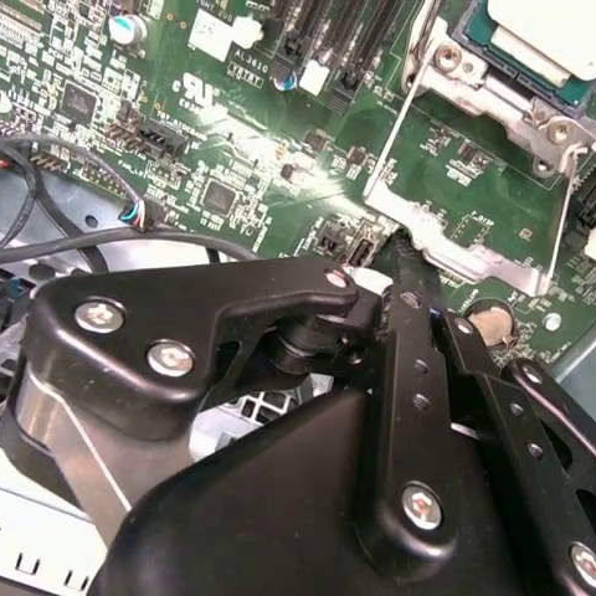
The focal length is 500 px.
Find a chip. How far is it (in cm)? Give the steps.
Position in the image: (80, 104)
Edges: (62, 96), (94, 112)
Size in pixels = √((94 - 62)² + (112 - 96)²) = 36 px
Actual size ≈ 1.2 cm
Depth = focal length · actual size / size in pixels = 500 · 1.2 / 36 = 16.7 cm
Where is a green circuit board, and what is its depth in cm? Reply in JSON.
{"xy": [276, 167], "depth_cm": 18.6}
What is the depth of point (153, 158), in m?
0.187
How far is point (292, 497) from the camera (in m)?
0.062
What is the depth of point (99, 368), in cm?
6.4
